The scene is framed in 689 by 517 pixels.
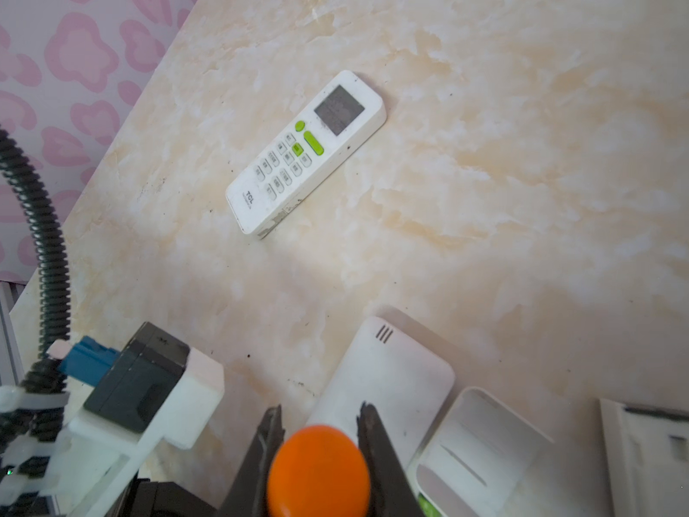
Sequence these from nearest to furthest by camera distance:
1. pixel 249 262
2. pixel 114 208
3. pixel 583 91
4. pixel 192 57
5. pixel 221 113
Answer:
1. pixel 583 91
2. pixel 249 262
3. pixel 221 113
4. pixel 114 208
5. pixel 192 57

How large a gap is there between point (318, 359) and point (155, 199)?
0.259 m

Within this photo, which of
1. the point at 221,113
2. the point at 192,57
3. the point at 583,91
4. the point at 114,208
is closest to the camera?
the point at 583,91

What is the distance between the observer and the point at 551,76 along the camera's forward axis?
0.607 ft

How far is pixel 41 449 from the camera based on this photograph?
104 millimetres

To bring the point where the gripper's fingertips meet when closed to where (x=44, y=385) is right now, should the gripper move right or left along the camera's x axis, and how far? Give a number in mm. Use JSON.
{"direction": "left", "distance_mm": 106}

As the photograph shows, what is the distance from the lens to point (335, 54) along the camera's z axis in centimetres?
25.9

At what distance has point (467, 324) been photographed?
164 mm

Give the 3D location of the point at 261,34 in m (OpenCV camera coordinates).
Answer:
(-0.093, -0.232, 0.313)

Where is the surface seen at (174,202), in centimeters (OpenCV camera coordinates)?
(-18.2, -5.6, 29.2)

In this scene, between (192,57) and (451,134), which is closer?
(451,134)

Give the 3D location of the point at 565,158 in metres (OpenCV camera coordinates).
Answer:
(0.118, -0.051, 0.170)

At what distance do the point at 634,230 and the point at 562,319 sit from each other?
0.166 ft

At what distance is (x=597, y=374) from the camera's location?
5.52 inches

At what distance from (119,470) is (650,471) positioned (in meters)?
0.196

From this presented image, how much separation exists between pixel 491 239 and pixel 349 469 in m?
0.144

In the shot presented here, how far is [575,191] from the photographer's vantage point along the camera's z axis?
0.164 m

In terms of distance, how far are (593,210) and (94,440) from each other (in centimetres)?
24.3

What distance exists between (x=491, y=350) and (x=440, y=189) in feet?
0.305

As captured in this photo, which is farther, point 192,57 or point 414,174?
point 192,57

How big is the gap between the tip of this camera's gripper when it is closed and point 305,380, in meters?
0.099

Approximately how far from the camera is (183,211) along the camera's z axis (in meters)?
0.282

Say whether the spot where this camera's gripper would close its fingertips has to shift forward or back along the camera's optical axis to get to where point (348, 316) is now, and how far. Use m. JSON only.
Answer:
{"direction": "forward", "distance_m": 0.096}

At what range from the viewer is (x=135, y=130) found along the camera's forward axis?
36.8 centimetres

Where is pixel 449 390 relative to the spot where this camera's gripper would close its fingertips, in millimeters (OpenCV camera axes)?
(62, 11, 57)

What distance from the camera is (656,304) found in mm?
140

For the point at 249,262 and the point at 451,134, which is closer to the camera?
the point at 451,134
